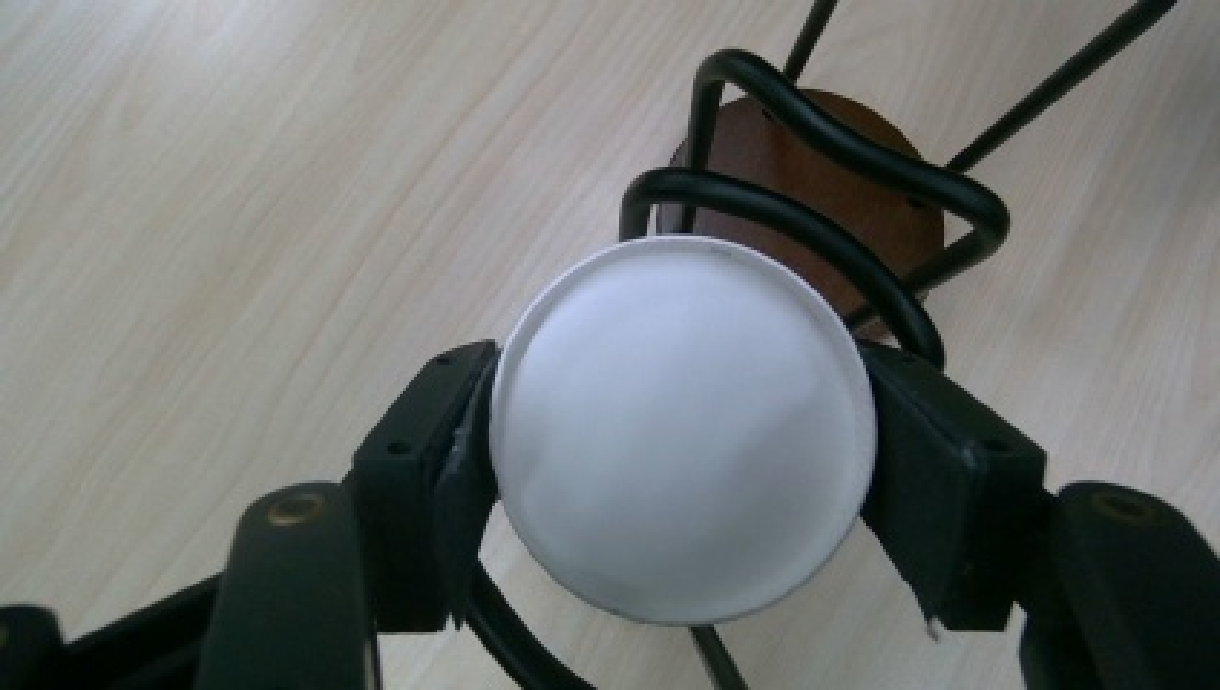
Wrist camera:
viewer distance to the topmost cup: 81 mm
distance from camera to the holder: 108 mm
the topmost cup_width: 50 mm
